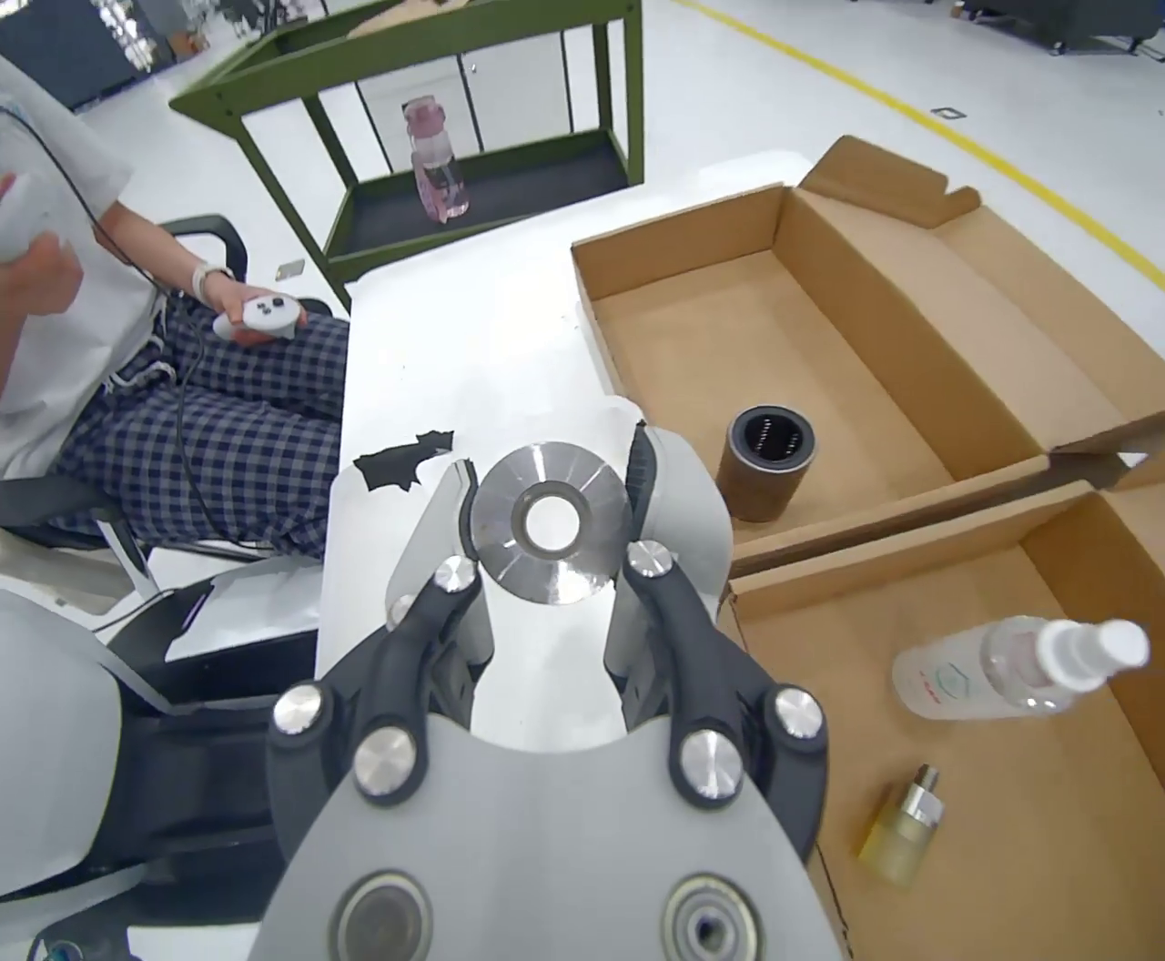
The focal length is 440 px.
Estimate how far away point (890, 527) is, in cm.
22.2
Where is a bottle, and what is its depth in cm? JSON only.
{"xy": [434, 165], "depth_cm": 87.7}
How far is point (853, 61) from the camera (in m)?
2.091
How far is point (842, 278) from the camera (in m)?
0.344
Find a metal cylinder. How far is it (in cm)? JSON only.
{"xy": [770, 445], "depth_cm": 27.1}
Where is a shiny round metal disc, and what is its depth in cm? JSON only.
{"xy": [535, 549], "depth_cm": 10.8}
